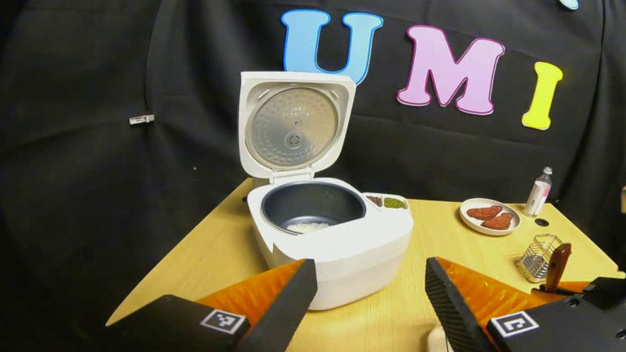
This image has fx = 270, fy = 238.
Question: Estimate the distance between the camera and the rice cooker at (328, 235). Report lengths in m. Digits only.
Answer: 0.38

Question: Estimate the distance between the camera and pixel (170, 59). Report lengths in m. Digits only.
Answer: 0.80

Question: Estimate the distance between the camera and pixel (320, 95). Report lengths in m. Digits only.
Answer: 0.51

